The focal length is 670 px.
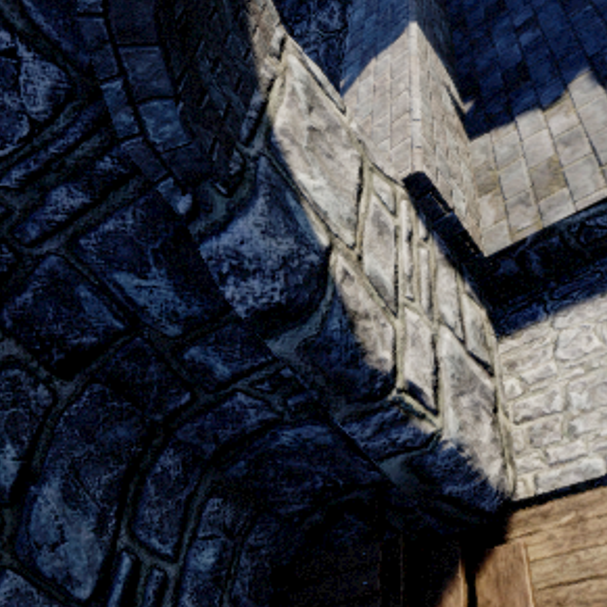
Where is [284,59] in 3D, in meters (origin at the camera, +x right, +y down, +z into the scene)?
(-0.13, -1.50, 4.32)

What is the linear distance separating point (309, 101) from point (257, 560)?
3.06m

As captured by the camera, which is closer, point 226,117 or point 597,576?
point 226,117

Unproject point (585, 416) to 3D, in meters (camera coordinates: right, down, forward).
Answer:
(1.91, 0.79, 4.58)

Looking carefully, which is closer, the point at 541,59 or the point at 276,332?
the point at 276,332

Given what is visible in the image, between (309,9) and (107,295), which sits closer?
(107,295)

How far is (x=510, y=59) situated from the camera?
25.8 feet

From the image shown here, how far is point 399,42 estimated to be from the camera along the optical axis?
24.2 ft

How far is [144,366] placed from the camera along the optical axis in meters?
3.92

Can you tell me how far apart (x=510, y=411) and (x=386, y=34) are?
4788 mm

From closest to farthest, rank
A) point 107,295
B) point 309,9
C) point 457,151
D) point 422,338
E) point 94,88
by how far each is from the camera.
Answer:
point 94,88 < point 107,295 < point 422,338 < point 457,151 < point 309,9

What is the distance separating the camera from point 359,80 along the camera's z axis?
24.3 ft

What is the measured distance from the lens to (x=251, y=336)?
12.2 ft

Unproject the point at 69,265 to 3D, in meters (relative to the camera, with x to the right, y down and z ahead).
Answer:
(-1.24, -0.18, 3.50)

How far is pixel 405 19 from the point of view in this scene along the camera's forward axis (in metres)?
7.74

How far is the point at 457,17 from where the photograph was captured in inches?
387

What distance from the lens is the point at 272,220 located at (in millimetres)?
3235

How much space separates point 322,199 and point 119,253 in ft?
3.85

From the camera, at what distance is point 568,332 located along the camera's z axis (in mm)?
5170

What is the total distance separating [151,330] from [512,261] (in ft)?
10.7

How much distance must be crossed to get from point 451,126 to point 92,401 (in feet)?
15.1

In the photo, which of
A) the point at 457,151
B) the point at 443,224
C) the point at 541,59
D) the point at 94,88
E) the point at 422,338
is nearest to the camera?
the point at 94,88

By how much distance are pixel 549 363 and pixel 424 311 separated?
1314mm
